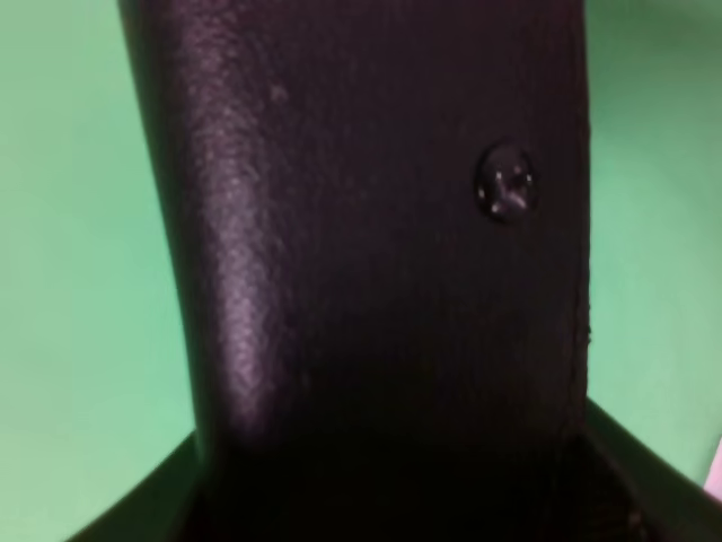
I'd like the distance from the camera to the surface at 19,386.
0.323 m
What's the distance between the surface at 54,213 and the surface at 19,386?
0.084 m
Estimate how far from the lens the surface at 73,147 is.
0.301 m
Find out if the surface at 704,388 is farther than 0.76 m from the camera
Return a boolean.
false
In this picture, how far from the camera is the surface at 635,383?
0.340 m
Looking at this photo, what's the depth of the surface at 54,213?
0.307 m
